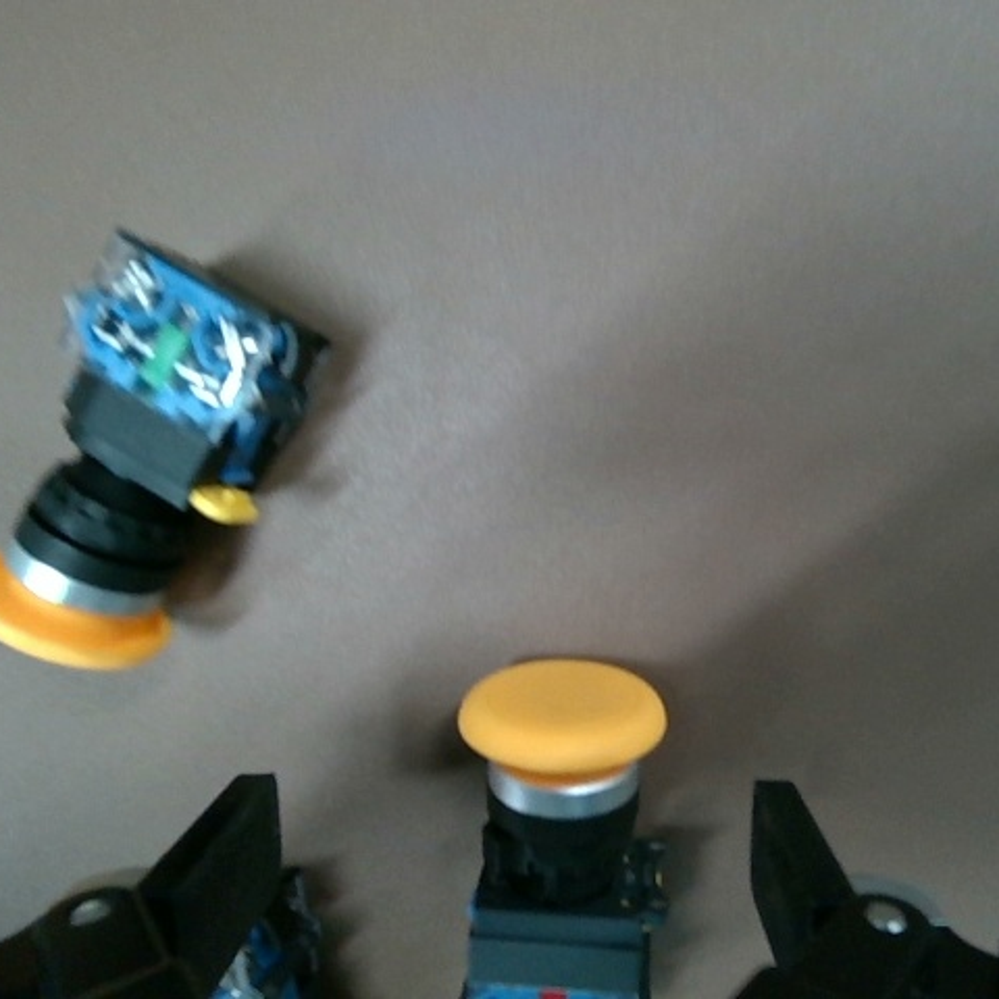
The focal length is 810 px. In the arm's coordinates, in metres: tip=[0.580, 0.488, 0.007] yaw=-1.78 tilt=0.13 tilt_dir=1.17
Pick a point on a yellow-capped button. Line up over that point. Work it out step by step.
Yellow-capped button: pixel (560, 802)
Spot straight below the gripper: (522, 795)
Gap right in the image ≈ 0.010 m
Gap up in the image ≈ 0.008 m
Image right, in the arm's axes = (cos(yaw), sin(yaw)) = (cos(-1.78), sin(-1.78)) = (-0.208, -0.978)
Image up, in the arm's axes = (-sin(yaw), cos(yaw)) = (0.978, -0.208)
Move = gap right * image right + gap up * image up = 0.010 * (-0.208, -0.978) + 0.008 * (0.978, -0.208) = (0.006, -0.011) m
New position = tip + move = (0.580, 0.488) + (0.006, -0.011) = (0.586, 0.477) m
Distance to move = sqrt(0.006^2 + (-0.011)^2) = 0.013 m
Lined up already (within 0.02 m)? 0.013 < 0.02, so yes
